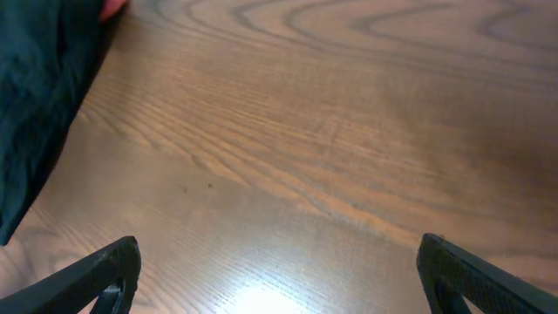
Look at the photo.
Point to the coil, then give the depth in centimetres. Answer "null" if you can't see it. null
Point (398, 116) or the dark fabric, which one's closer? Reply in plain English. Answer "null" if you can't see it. Weighing the dark fabric against point (398, 116) for camera distance, the nearer is point (398, 116).
